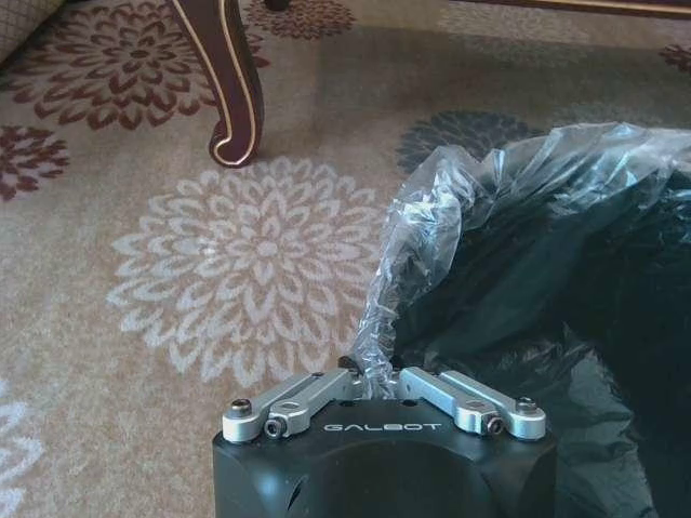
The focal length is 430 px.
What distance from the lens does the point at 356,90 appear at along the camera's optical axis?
39.17 inches

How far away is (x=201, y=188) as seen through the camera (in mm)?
749

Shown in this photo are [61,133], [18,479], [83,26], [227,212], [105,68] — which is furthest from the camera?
[83,26]

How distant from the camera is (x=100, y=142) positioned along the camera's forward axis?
808mm

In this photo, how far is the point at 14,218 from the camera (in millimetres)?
673

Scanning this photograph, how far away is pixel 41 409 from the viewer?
1.620 ft

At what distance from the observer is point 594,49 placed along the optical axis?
124.4 cm

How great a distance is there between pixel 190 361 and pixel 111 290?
170 mm

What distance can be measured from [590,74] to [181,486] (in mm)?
1312

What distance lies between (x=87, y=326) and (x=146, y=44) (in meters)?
0.798

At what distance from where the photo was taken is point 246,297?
614mm

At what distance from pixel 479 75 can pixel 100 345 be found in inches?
40.65

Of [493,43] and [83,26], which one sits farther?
[493,43]

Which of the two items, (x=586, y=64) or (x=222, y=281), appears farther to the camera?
(x=586, y=64)

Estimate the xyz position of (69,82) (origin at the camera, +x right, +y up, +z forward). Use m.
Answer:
(-0.597, 0.382, 0.924)

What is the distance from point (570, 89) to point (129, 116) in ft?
3.417

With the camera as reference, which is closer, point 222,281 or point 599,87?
point 222,281

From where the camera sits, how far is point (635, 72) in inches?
45.95

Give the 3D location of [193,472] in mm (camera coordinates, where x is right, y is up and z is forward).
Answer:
(-168, -235, 465)

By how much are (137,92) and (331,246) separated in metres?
0.591

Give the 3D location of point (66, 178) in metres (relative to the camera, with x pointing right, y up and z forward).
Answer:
(-0.485, 0.139, 0.740)

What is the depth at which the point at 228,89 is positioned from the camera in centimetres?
67.7

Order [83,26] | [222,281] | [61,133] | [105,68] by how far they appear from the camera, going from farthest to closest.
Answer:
[83,26], [105,68], [61,133], [222,281]
